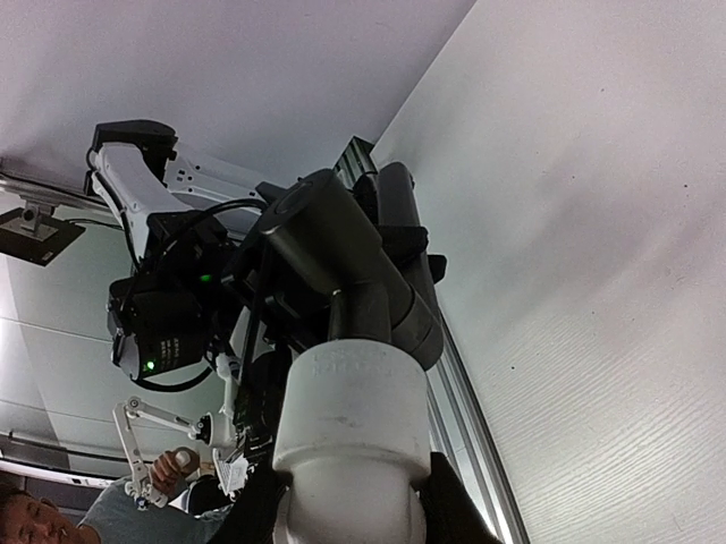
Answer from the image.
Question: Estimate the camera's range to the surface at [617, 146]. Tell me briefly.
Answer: The depth is 31 centimetres.

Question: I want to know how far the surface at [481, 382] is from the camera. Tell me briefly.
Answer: I'd say 41 centimetres.

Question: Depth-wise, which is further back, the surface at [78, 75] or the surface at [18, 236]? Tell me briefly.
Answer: Looks like the surface at [18, 236].

